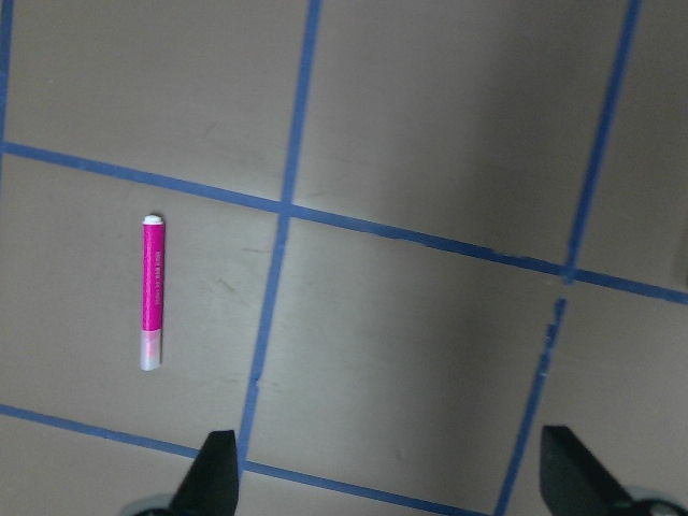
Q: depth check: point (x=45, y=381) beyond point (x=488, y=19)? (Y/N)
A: Y
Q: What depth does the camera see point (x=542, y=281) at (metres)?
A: 0.420 metres
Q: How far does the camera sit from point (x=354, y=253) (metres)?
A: 0.420 metres
